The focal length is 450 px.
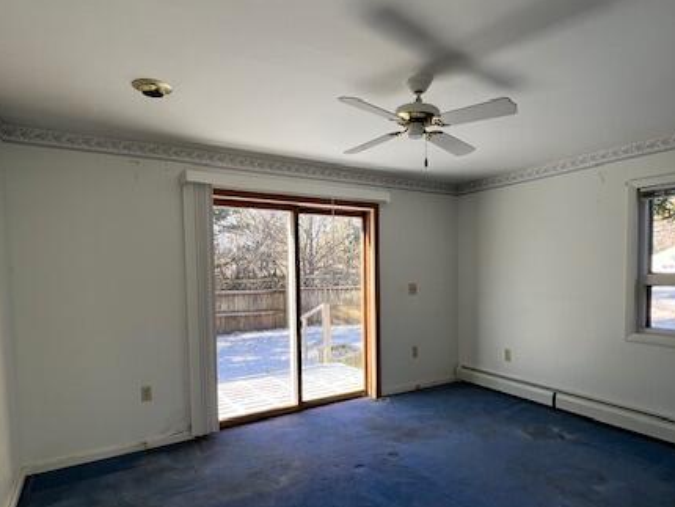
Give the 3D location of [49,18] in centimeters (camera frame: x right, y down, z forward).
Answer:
(-107, -86, 176)

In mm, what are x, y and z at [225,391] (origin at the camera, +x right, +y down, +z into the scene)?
(-1065, 1328, 4164)

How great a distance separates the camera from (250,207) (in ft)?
12.7

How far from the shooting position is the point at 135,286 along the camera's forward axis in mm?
3269

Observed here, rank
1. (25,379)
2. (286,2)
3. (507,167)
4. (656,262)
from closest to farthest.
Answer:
(286,2)
(25,379)
(656,262)
(507,167)

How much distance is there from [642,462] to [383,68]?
3.00 metres

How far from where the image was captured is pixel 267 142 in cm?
337

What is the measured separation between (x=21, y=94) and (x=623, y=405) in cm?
458

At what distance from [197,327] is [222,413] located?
0.85m

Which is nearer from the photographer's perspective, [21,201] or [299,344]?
[21,201]

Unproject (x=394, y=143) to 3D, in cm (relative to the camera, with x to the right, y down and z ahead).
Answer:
(43, -81, 342)

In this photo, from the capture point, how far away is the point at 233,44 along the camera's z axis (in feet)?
6.45

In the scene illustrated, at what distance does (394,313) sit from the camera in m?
4.55

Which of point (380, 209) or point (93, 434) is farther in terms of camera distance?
point (380, 209)

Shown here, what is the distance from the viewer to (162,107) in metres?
2.66

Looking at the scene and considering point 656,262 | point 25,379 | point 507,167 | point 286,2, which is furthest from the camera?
point 507,167

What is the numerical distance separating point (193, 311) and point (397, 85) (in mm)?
2231

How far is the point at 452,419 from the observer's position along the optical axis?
3.72 metres

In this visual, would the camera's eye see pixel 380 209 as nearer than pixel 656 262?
No

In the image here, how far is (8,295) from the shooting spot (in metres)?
2.80

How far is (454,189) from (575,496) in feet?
10.9

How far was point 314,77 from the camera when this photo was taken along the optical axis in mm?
2276

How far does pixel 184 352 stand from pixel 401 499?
1.95m
